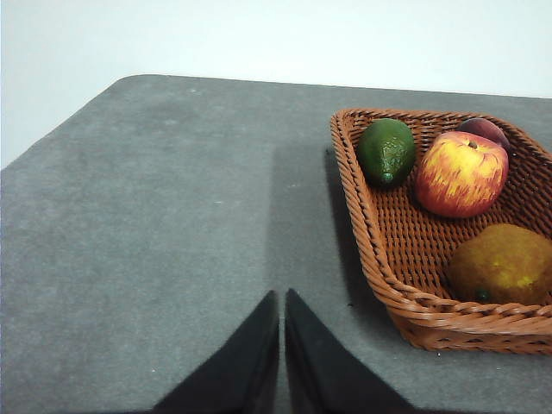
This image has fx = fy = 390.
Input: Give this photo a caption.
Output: A woven basket of produce rests on a grey tabletop.
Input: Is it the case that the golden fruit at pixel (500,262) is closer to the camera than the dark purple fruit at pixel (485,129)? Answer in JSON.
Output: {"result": true}
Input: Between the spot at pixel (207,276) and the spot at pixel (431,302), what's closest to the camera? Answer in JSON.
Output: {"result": "spot at pixel (431,302)"}
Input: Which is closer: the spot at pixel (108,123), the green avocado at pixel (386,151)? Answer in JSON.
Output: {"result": "green avocado at pixel (386,151)"}
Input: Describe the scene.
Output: A brown woven basket sits on the right side of a dark grey surface, with several fruit-like items inside it. The rest of the surface is mostly empty, and dark, blurry gripper tips show at the bottom edge. A pale background is visible at the top.
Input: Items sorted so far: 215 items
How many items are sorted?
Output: 215 items
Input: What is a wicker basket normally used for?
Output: It is normally used for holding or carrying things such as fruit or bread.
